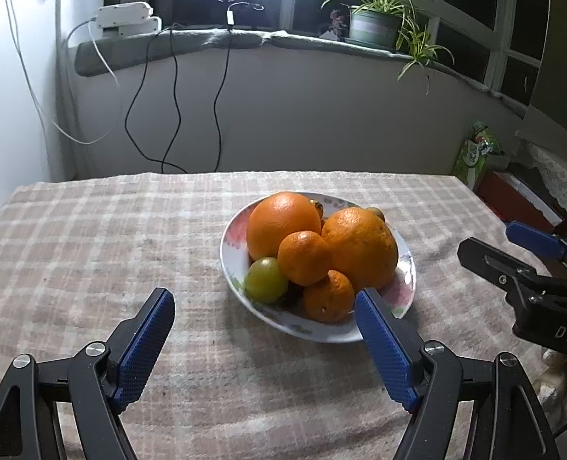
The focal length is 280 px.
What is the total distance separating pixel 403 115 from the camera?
2.271 feet

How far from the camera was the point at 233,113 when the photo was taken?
23.03 inches

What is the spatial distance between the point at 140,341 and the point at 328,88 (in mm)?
655

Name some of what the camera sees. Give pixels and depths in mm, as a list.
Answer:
- green fruit (266, 279): 194 mm
- flowered white plate (234, 253): 236 mm
- tablecloth (87, 242): 250 mm

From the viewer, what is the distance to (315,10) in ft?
3.37

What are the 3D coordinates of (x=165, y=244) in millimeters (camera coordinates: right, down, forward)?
(-119, 16, 268)

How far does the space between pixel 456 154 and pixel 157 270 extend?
987 millimetres

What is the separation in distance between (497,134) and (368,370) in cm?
110.1

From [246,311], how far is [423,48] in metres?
0.61

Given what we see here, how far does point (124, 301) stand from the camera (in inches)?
8.30

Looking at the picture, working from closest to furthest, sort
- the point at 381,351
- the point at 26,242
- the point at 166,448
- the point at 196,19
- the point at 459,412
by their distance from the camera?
the point at 381,351, the point at 166,448, the point at 459,412, the point at 26,242, the point at 196,19

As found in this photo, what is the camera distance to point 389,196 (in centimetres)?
39.5

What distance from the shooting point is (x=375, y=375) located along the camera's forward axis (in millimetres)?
187

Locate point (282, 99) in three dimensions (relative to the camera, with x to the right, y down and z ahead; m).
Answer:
(0.001, -0.295, 0.592)

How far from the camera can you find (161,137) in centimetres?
55.9

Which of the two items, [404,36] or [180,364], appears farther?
[404,36]

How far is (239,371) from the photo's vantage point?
18.0 cm

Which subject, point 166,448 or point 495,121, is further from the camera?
point 495,121
